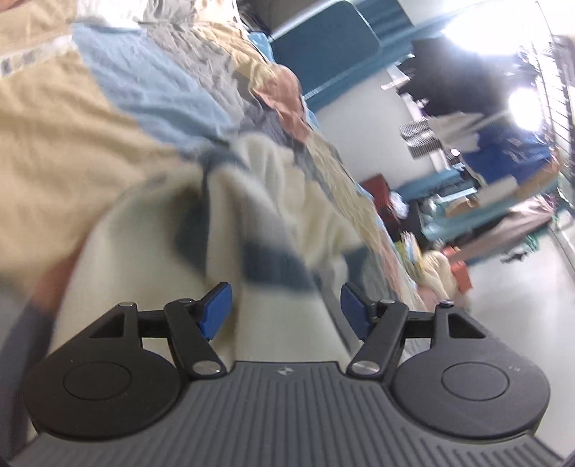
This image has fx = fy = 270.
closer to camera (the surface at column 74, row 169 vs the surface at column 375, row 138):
the surface at column 74, row 169
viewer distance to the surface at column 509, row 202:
1.297 m
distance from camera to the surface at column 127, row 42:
0.279 m
